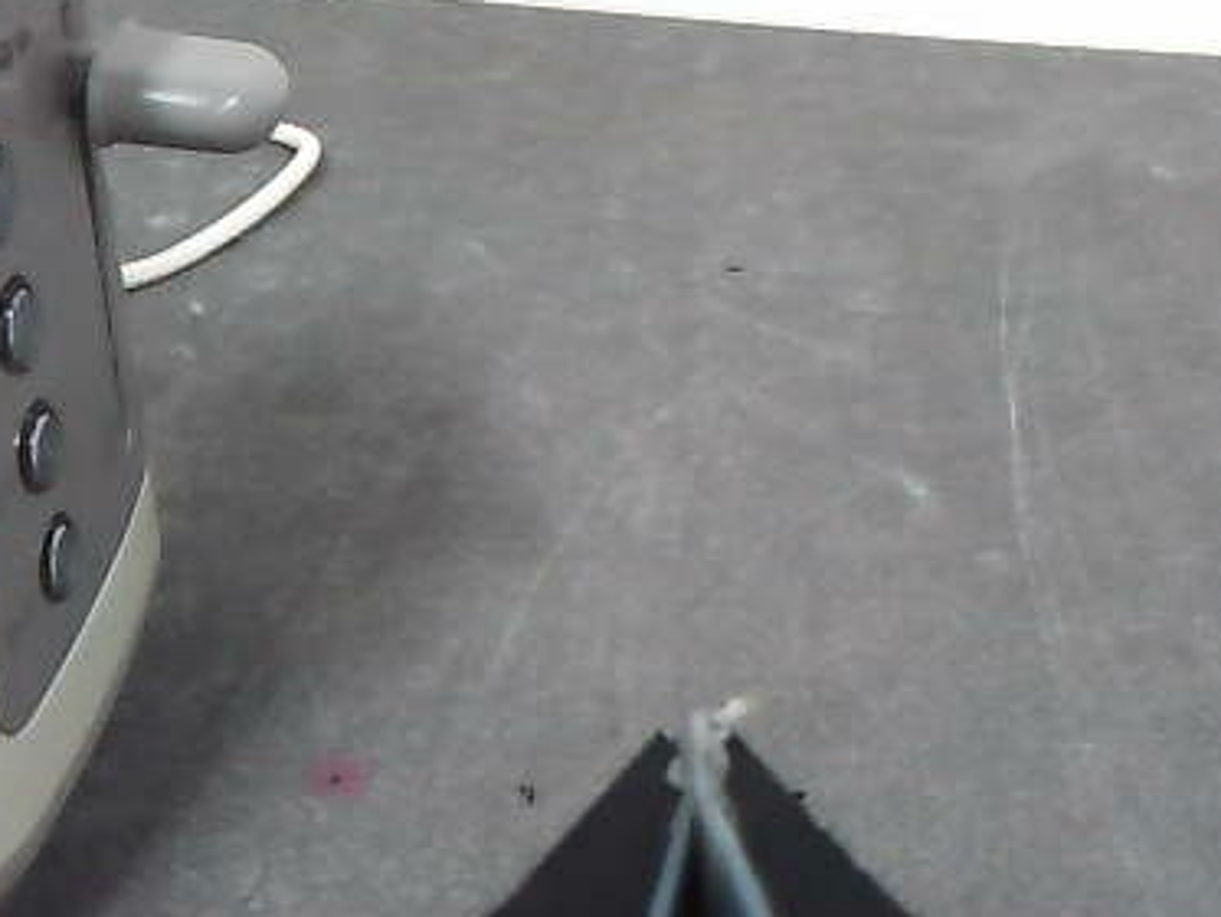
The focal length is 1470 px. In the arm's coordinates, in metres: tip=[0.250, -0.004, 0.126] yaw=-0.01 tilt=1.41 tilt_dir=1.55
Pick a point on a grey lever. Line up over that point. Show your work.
Grey lever: pixel (168, 83)
Spot straight below the gripper: below the image
Offset right in the image: about -0.092 m
Offset up in the image: about 0.138 m
Image right, in the arm's axes = (cos(yaw), sin(yaw)) = (cos(-0.01), sin(-0.01)) = (1.000, -0.010)
Image up, in the arm's axes = (-sin(yaw), cos(yaw)) = (0.010, 1.000)
Move = offset right * image right + offset up * image up = -0.092 * (1.000, -0.010) + 0.138 * (0.010, 1.000) = (-0.091, 0.139) m
Goal = tip + move = (0.250, -0.004) + (-0.091, 0.139) = (0.159, 0.135) m
Distance to move = sqrt((-0.091)^2 + 0.139^2) = 0.166 m
Already lined up (within 0.02 m)? 0.166 >= 0.02, so no
